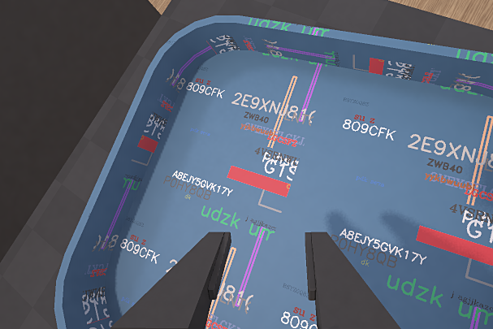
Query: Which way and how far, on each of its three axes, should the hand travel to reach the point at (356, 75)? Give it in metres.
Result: 0.062 to the right, 0.039 up, 0.151 forward
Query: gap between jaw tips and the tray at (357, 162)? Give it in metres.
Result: 0.122
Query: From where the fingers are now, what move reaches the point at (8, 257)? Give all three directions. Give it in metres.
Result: 0.256 to the left, 0.122 down, 0.111 forward
